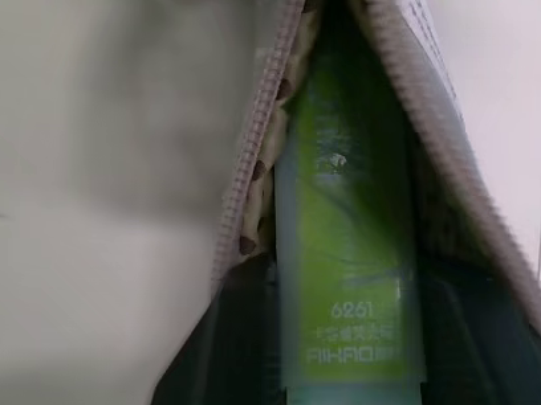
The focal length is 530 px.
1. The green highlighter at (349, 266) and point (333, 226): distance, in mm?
about 7 mm
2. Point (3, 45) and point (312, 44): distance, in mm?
about 63 mm
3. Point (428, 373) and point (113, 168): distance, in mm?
about 82 mm
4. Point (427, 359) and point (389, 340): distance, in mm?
about 7 mm
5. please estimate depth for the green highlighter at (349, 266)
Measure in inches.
about 3.4 in
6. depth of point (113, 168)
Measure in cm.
about 12.2 cm
